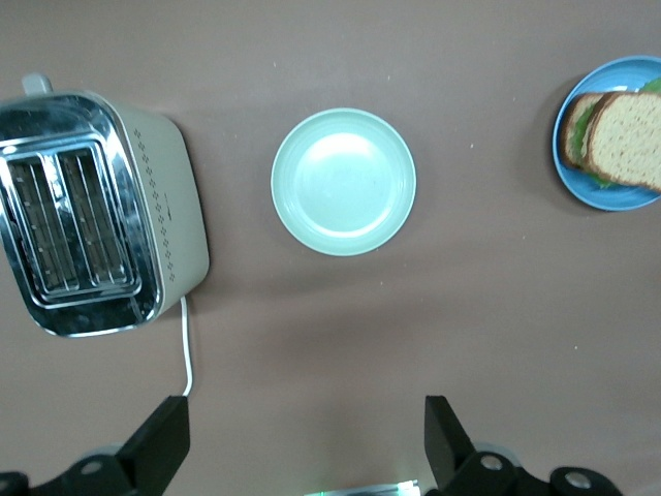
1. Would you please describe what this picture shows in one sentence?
Seen from above, a grayish-brown surface holds a two-slot toaster on the left, a pale green plate in the middle and a sandwich on a blue plate at the right, with black gripper fingers at the bottom edge.
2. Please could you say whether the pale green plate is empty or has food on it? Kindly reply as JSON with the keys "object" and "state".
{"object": "pale green plate", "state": "empty"}
3. Looking at this photo, what's the depth of the pale mint-green round plate near (344, 182)?
22.4 inches
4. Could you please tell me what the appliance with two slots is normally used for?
It is normally used for toasting slices of bread.
5. Tell me if the pale mint-green round plate near (344, 182) would slide into a 10 inches opening without touching the sides.
yes
